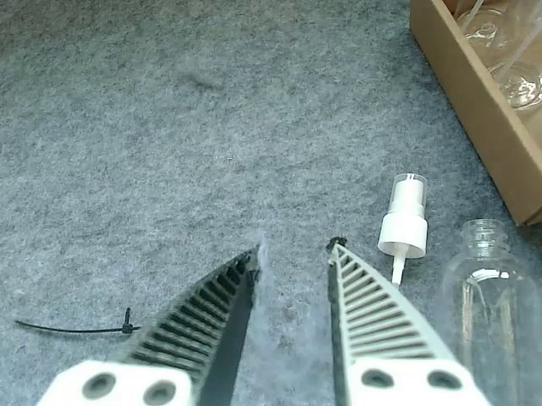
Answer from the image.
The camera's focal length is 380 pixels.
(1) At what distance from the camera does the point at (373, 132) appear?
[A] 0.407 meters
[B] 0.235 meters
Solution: B
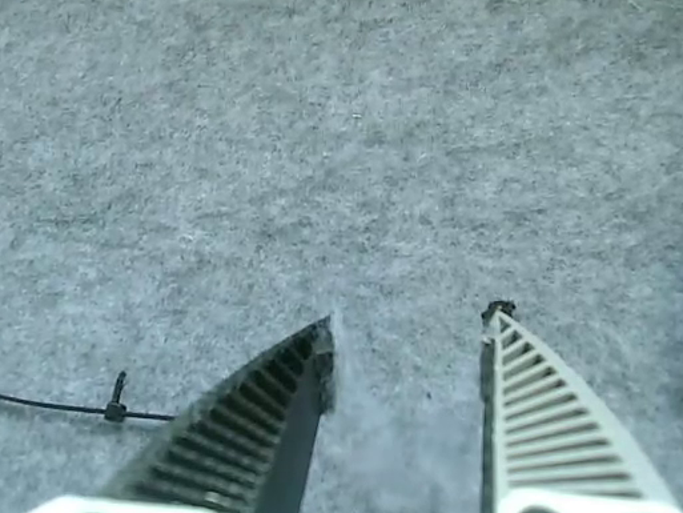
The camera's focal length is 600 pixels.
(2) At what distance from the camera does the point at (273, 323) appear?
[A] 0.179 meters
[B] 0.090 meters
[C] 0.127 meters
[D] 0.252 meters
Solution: A
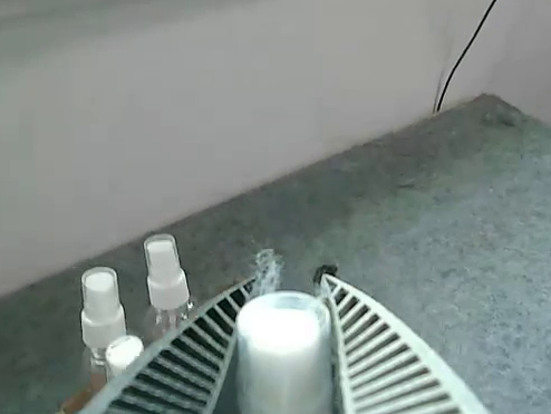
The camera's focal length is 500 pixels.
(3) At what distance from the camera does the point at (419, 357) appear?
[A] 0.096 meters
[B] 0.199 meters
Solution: A
